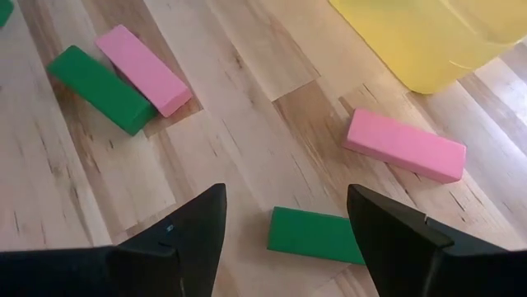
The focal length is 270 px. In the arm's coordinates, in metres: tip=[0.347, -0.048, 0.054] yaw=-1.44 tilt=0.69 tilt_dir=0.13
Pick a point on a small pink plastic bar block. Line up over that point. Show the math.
Small pink plastic bar block: at (405, 147)
Where the gripper would land: (286, 208)
Error right in the picture: about 0.075 m
Error up in the picture: about 0.039 m
Picture right, in the arm's axes = (cos(yaw), sin(yaw)) = (cos(-1.44), sin(-1.44)) = (0.130, -0.991)
Picture up, in the arm's axes = (-sin(yaw), cos(yaw)) = (0.991, 0.130)
Move = error right * picture right + error up * picture up = 0.075 * (0.130, -0.991) + 0.039 * (0.991, 0.130) = (0.048, -0.069) m
Target = tip + move = (0.347, -0.048) + (0.048, -0.069) = (0.395, -0.117) m
Length of the move = sqrt(0.048^2 + (-0.069)^2) = 0.084 m
Lined up to begin with (within 0.02 m)? 0.084 >= 0.02, so no
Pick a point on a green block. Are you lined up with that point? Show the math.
Green block: at (81, 73)
Where the gripper would land: (286, 208)
Error right in the picture: about -0.138 m
Error up in the picture: about 0.088 m
Picture right, in the arm's axes = (cos(yaw), sin(yaw)) = (cos(-1.44), sin(-1.44)) = (0.130, -0.991)
Picture up, in the arm's axes = (-sin(yaw), cos(yaw)) = (0.991, 0.130)
Move = error right * picture right + error up * picture up = -0.138 * (0.130, -0.991) + 0.088 * (0.991, 0.130) = (0.069, 0.148) m
Target = tip + move = (0.347, -0.048) + (0.069, 0.148) = (0.416, 0.100) m
Length of the move = sqrt(0.069^2 + 0.148^2) = 0.163 m
Lined up (within 0.02 m)? 0.163 >= 0.02, so no
